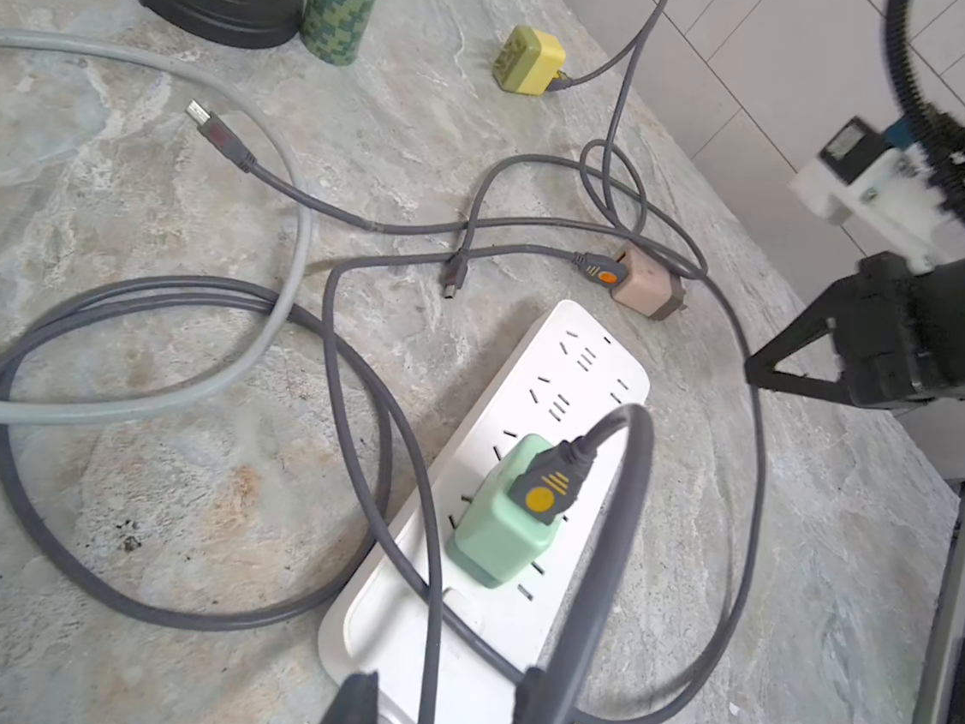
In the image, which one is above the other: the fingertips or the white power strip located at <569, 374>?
The white power strip located at <569, 374>

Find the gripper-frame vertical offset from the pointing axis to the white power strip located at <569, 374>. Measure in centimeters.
Down: 5.3 cm

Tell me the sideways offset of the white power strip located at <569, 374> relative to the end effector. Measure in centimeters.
Right: 6.4 cm

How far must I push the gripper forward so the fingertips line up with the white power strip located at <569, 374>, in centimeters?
20.3 cm

